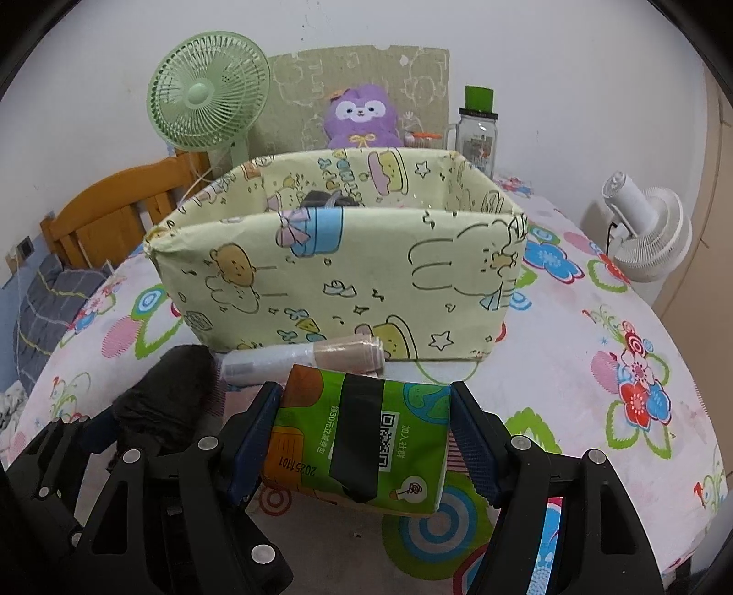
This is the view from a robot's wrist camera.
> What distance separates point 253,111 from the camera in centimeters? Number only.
33.4
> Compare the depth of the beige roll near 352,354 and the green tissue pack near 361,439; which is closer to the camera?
green tissue pack
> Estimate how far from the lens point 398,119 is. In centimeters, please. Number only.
49.5
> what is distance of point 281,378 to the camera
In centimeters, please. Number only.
14.6
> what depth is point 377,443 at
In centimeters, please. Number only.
9.6
